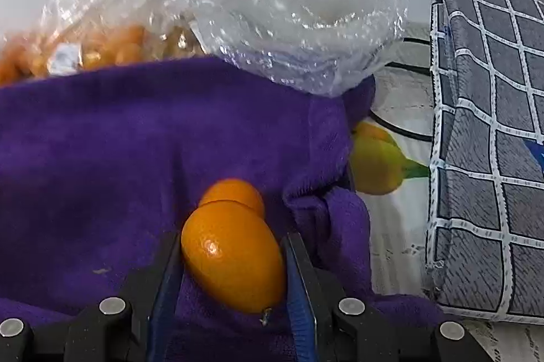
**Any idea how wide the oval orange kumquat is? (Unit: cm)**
2.9 cm

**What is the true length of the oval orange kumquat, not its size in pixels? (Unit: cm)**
4.1 cm

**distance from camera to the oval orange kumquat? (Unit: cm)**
10.2 cm

